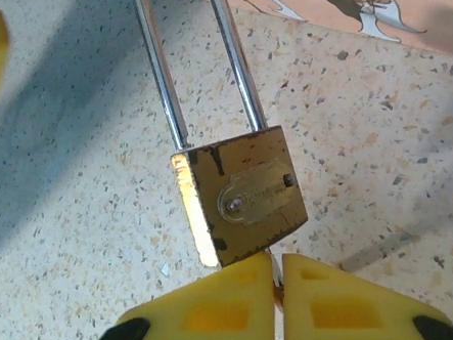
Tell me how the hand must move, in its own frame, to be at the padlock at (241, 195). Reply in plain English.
Estimate: 1 centimeter to the left, 2 centimeters up and 0 centimeters forward.
